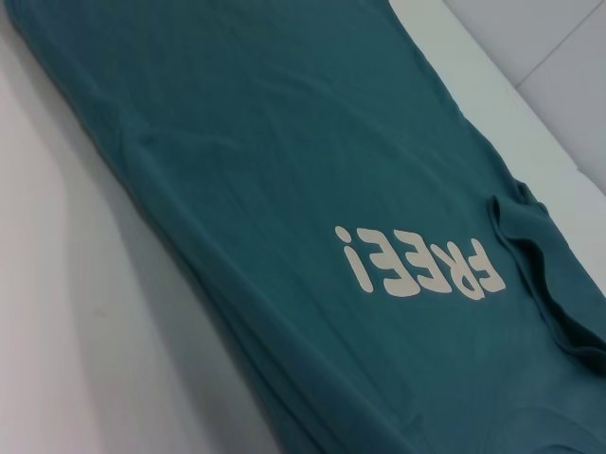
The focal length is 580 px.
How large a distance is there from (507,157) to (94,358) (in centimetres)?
59.9

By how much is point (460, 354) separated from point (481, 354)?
2.3cm

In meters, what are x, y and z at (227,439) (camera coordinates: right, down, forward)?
(-0.027, 0.083, 0.229)

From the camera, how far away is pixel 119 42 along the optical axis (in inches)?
14.13

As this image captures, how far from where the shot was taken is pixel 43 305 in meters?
0.219

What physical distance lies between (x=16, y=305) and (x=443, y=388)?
225 mm

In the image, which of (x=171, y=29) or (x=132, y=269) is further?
(x=171, y=29)

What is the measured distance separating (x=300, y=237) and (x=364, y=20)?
45.4 centimetres

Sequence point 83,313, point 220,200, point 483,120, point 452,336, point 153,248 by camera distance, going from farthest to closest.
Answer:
point 483,120
point 452,336
point 220,200
point 153,248
point 83,313

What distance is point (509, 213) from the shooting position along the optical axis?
21.13 inches

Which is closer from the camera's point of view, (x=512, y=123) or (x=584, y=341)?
(x=584, y=341)

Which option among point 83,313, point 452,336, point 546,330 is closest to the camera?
point 83,313

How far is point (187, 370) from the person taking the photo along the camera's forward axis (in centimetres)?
23.8

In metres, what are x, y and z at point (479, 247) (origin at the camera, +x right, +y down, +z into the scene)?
(0.149, 0.014, 0.473)

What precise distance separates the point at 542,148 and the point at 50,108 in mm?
723

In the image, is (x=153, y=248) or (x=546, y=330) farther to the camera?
(x=546, y=330)

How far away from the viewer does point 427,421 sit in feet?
0.983

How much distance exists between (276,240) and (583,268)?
0.420 m

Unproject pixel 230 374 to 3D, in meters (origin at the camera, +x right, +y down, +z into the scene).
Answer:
(-0.029, 0.062, 0.250)

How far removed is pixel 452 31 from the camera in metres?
0.979

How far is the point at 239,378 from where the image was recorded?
251mm

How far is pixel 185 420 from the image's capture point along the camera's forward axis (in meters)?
0.224

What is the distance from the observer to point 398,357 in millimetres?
318
